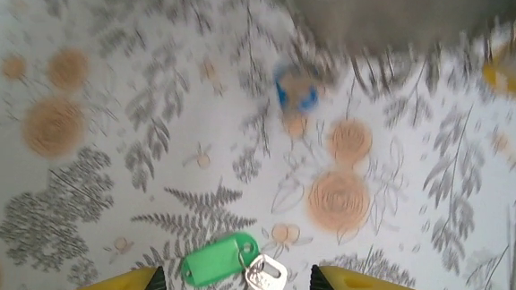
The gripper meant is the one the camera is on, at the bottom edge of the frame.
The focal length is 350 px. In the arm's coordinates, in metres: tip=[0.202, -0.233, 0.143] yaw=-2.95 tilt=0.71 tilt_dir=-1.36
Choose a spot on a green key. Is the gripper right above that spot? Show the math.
Green key: pixel (220, 260)
Spot straight below the gripper: (241, 263)
Error right in the picture ≈ -0.013 m
Error up in the picture ≈ 0.001 m
Picture right, in the arm's axes = (cos(yaw), sin(yaw)) = (cos(-2.95), sin(-2.95)) = (-0.982, -0.190)
Picture up, in the arm's axes = (-sin(yaw), cos(yaw)) = (0.190, -0.982)
Move = error right * picture right + error up * picture up = -0.013 * (-0.982, -0.190) + 0.001 * (0.190, -0.982) = (0.013, 0.001) m
Goal = tip + move = (0.202, -0.233) + (0.013, 0.001) = (0.215, -0.232) m
Length of the move = sqrt(0.013^2 + 0.001^2) = 0.013 m
Lined up (within 0.02 m)? 0.013 < 0.02, so yes
